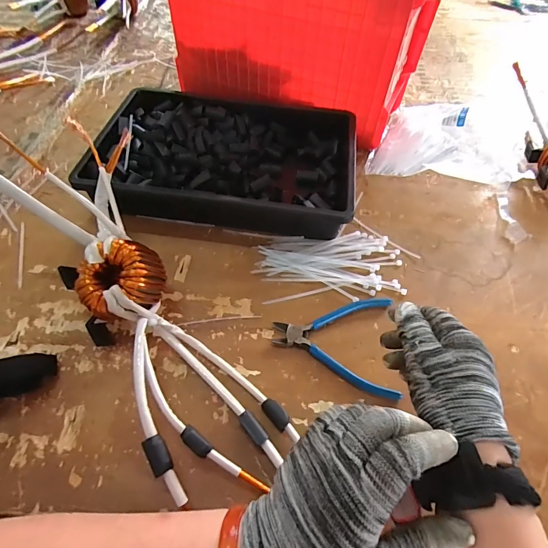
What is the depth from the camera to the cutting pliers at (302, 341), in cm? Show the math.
Edges: (274, 322), (401, 398)
Physical span across the line of sight ~ 16.9 cm
Span in the image = sqrt((401 - 274)**2 + (398 - 322)**2) = 148 px
Focal length ~ 360 px
Distance = focal length * physical span / span in the image = 360 * 16.9 / 148 = 41.1 cm
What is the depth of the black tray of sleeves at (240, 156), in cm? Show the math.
Edges: (95, 147), (355, 175)
Physical span across the line of sight ~ 40.2 cm
Span in the image = sqrt((355 - 95)**2 + (175 - 147)**2) = 262 px
Distance = focal length * physical span / span in the image = 360 * 40.2 / 262 = 55.2 cm
